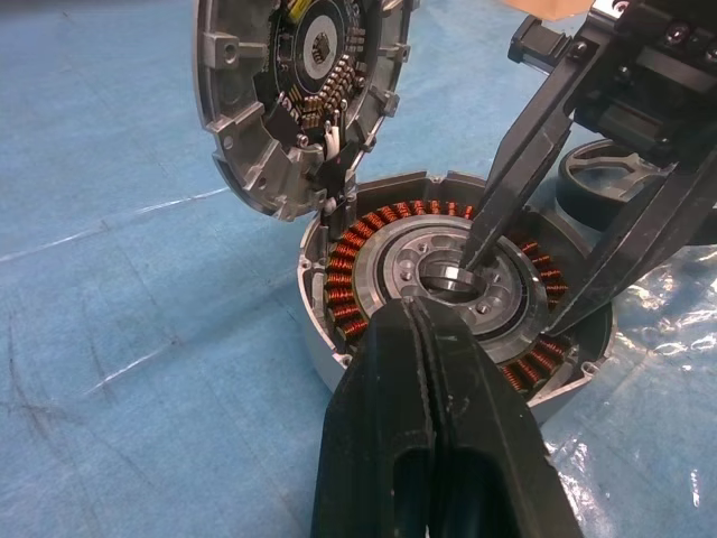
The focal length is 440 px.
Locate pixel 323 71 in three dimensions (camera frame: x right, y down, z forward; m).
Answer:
(-0.010, -0.057, 0.123)

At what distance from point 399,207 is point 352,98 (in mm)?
39

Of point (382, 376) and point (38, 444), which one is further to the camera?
point (38, 444)

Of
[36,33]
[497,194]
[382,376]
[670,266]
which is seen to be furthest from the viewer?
[36,33]

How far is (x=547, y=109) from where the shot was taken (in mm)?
128

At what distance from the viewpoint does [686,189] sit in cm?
11.1

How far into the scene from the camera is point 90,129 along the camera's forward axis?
0.770ft

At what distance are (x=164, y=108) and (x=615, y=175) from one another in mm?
242

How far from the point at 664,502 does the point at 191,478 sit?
0.129m

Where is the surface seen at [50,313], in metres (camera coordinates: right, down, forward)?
(-0.108, 0.014, 0.154)

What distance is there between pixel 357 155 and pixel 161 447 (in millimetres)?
106

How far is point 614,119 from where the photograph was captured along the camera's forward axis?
13.1cm

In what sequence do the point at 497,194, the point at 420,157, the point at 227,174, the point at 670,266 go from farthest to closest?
the point at 420,157
the point at 670,266
the point at 497,194
the point at 227,174

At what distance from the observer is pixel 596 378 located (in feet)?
0.471

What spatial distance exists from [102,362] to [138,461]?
0.123 feet

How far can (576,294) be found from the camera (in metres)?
0.117

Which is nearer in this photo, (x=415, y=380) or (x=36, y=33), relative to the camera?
(x=415, y=380)

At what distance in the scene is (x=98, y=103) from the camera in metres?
0.253

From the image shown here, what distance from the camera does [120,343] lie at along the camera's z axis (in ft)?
0.480

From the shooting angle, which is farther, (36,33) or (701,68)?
(36,33)

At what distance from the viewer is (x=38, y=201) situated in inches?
7.62

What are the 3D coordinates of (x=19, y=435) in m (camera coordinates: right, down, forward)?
(-0.097, 0.046, 0.125)

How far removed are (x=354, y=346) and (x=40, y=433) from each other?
0.094m
